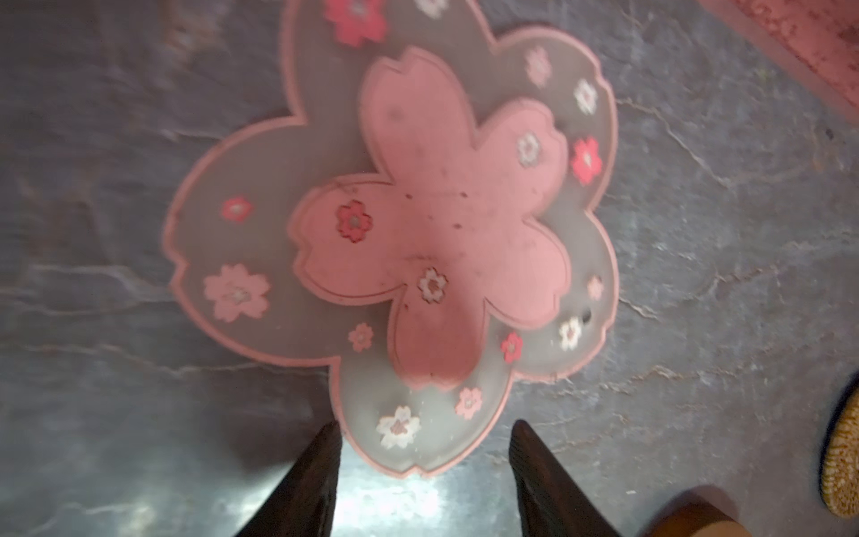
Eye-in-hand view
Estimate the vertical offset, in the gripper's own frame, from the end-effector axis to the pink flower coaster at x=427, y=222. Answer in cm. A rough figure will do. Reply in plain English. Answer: Move the gripper 6 cm up.
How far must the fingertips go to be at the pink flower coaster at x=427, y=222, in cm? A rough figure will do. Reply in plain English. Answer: Around 6 cm, I'd say.
